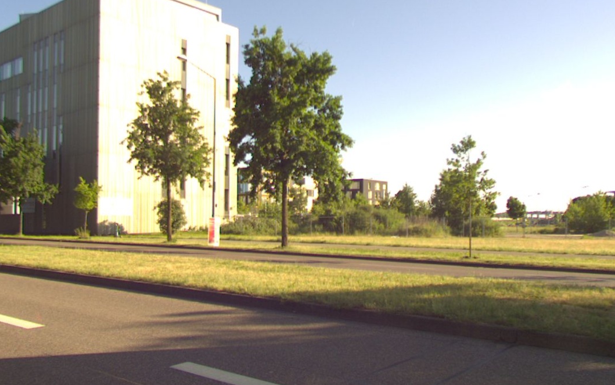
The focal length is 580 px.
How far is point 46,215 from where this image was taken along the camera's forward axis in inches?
2344

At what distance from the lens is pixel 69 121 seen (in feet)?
188

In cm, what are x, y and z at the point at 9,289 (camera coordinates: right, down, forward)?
(-622, 195, 1181)

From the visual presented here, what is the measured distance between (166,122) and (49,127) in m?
31.7

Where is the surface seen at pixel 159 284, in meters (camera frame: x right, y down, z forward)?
(-2.82, 1.70, 10.97)

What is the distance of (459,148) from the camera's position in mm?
23697

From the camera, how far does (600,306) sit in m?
7.74

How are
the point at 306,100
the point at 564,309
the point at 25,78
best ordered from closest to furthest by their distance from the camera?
the point at 564,309
the point at 306,100
the point at 25,78

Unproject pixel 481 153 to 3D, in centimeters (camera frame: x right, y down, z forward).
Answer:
(679, -149, 2292)

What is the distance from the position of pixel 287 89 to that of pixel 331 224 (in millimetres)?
34247

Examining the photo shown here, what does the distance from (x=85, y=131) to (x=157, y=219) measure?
10.9 metres

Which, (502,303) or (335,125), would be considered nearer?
(502,303)

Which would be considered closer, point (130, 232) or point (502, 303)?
point (502, 303)

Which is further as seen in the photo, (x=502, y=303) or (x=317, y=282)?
(x=317, y=282)

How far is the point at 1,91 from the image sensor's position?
223 ft

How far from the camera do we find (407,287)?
9873 millimetres

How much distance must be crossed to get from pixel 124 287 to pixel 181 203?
4391cm

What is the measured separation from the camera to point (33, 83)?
62.4 m

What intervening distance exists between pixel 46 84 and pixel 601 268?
2260 inches

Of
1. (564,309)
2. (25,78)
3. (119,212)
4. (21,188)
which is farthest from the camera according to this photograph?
(25,78)

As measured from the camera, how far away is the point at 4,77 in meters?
68.0

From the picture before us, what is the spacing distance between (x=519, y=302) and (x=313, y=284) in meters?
3.74

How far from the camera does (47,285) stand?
40.2 feet
